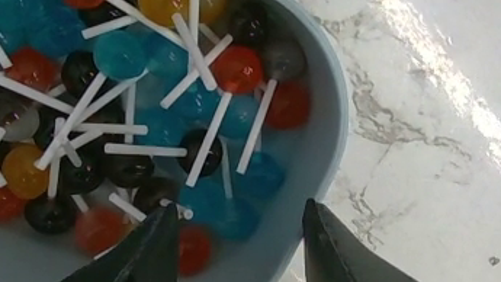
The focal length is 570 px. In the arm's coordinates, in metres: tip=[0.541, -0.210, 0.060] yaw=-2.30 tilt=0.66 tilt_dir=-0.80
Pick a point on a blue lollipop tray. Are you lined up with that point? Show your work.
Blue lollipop tray: at (13, 262)
Spot straight below the gripper: (236, 182)
Error right in the picture ≈ -0.067 m
Error up in the picture ≈ -0.020 m
Picture right, in the arm's axes = (cos(yaw), sin(yaw)) = (cos(-2.30), sin(-2.30)) = (-0.666, -0.746)
Picture up, in the arm's axes = (-sin(yaw), cos(yaw)) = (0.746, -0.666)
Move = error right × picture right + error up × picture up = -0.067 × (-0.666, -0.746) + (-0.020) × (0.746, -0.666) = (0.030, 0.063) m
Goal = tip + move = (0.541, -0.210) + (0.030, 0.063) = (0.571, -0.147) m
Length of the move = √(0.030² + 0.063²) = 0.070 m
Lined up (within 0.02 m)? 0.070 ≥ 0.02, so no
